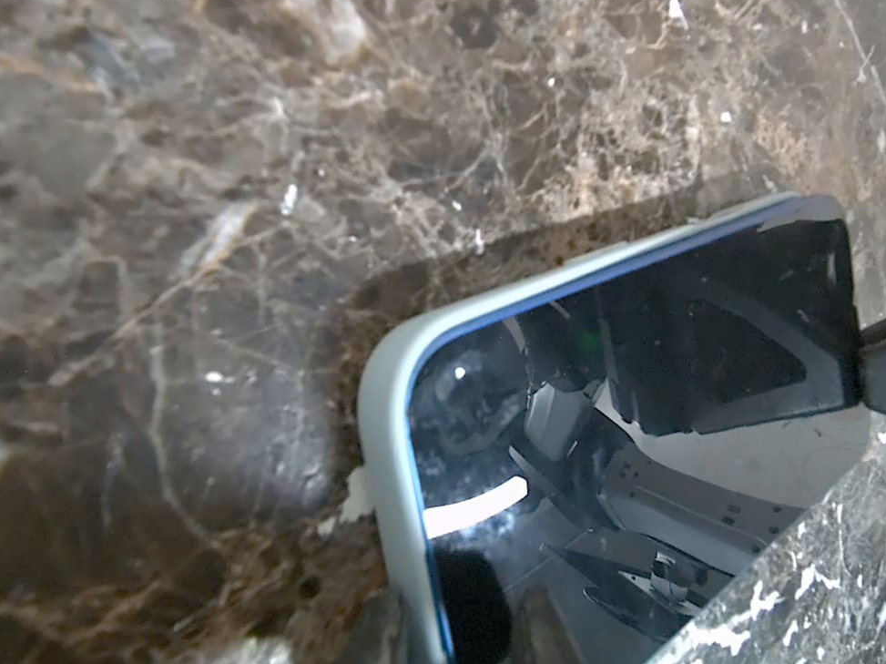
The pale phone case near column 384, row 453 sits three centimetres from the gripper's fingertips.
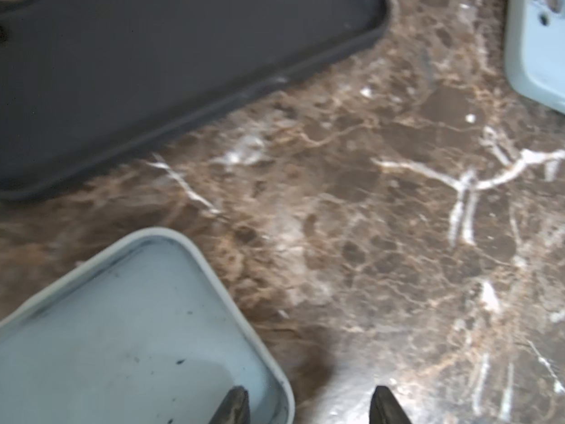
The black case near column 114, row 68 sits eleven centimetres from the gripper's fingertips.
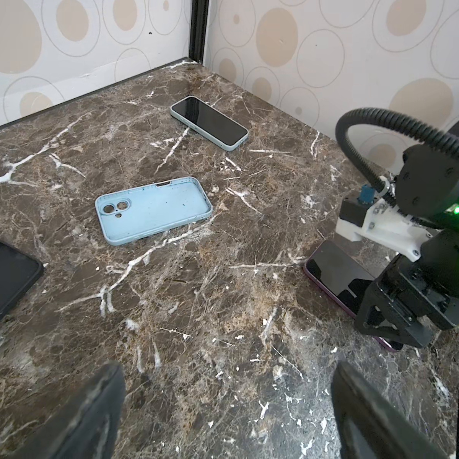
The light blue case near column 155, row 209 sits thirty centimetres from the gripper's fingertips.
